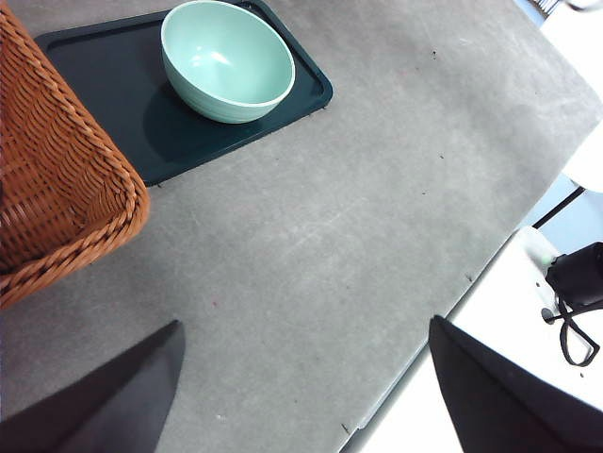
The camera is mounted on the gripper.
<question>Which half of the frame is the better place to drop a tool that must not touch the part of the wicker basket at pixel (73, 202), left or right?</question>
<answer>right</answer>
<question>Cropping away the half of the image with the part of the wicker basket at pixel (73, 202), which half would be kept, left or right?</question>
<answer>right</answer>
